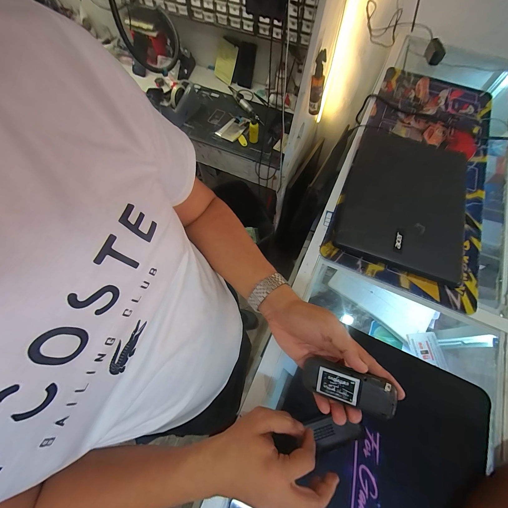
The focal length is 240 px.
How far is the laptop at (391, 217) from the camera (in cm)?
51.4
